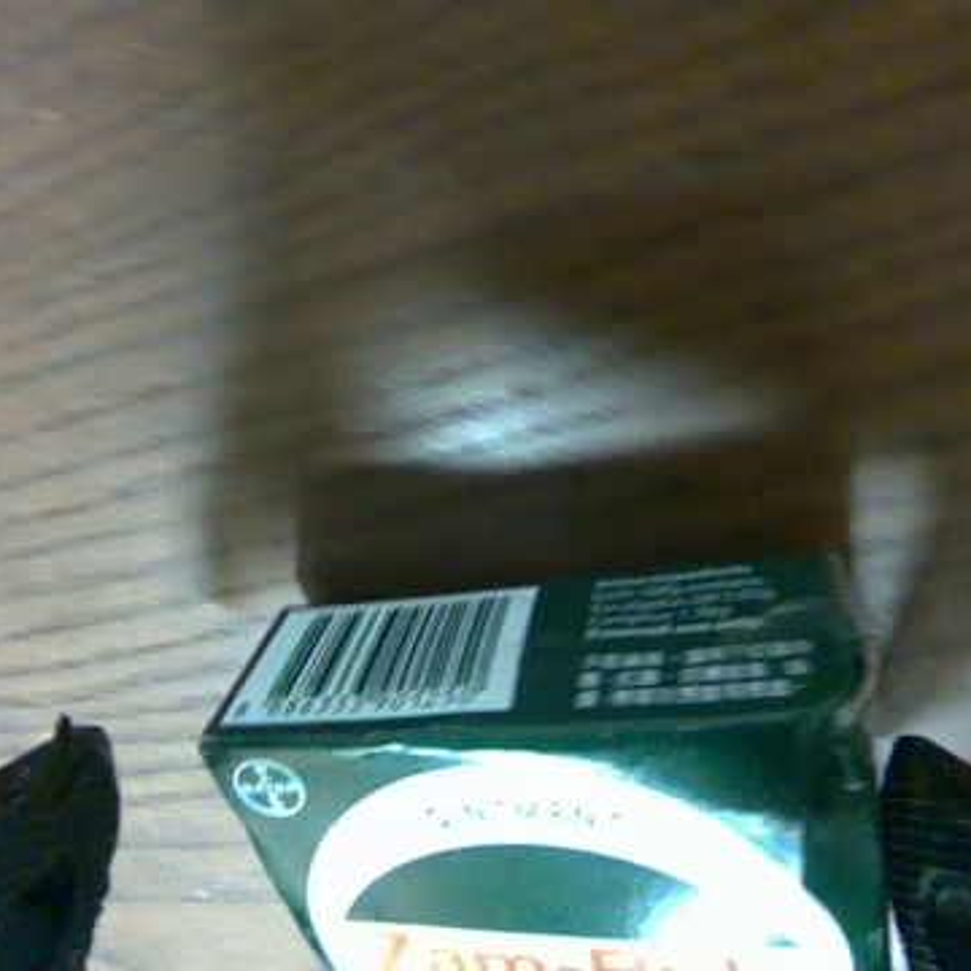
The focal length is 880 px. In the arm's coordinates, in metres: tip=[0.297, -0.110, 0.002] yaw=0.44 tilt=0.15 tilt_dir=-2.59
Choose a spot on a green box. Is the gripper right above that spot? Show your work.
Green box: pixel (543, 772)
Spot straight below the gripper: (494, 802)
Error right in the picture ≈ 0.006 m
Error up in the picture ≈ 0.016 m
Picture right, in the arm's axes = (cos(yaw), sin(yaw)) = (cos(0.44), sin(0.44)) = (0.905, 0.426)
Picture up, in the arm's axes = (-sin(yaw), cos(yaw)) = (-0.426, 0.905)
Move = error right * picture right + error up * picture up = 0.006 * (0.905, 0.426) + 0.016 * (-0.426, 0.905) = (-0.001, 0.017) m
Target = tip + move = (0.297, -0.110) + (-0.001, 0.017) = (0.296, -0.093) m
Length of the move = sqrt((-0.001)^2 + 0.017^2) = 0.017 m
Lined up (within 0.02 m)? 0.017 < 0.02, so yes
